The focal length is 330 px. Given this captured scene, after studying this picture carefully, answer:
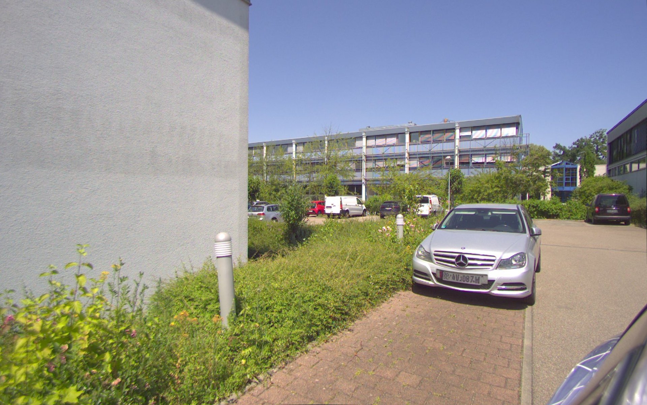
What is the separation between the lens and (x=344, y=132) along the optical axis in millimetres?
46956

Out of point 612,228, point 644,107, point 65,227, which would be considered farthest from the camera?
point 644,107

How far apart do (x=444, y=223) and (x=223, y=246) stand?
16.6ft

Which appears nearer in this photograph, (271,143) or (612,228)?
(612,228)

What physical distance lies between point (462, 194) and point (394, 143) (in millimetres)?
15222

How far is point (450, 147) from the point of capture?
38.9 m

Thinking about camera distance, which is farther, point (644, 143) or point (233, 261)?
point (644, 143)

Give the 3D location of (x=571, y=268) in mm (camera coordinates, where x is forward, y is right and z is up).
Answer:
(7385, 5567, -1474)

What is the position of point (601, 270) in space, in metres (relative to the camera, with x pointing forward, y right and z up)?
(7.16, 6.04, -1.47)

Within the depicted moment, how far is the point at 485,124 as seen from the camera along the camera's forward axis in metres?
37.8

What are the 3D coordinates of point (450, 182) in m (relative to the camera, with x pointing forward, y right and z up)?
(24.61, 9.69, 1.18)

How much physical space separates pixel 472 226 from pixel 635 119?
1527 inches

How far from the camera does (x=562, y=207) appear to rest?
2454 centimetres

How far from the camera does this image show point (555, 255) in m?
9.06

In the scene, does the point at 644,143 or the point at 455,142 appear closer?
the point at 644,143

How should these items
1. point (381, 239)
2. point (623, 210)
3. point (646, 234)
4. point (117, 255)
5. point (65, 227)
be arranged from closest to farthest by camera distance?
point (65, 227) → point (117, 255) → point (381, 239) → point (646, 234) → point (623, 210)

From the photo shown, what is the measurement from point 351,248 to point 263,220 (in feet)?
39.7

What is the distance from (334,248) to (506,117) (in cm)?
3709

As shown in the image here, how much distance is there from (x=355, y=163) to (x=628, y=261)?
128 feet

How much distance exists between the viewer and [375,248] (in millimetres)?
6798

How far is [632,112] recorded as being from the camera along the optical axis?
1291 inches

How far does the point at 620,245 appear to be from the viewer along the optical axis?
36.5 ft

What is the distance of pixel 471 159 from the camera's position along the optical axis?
3841cm
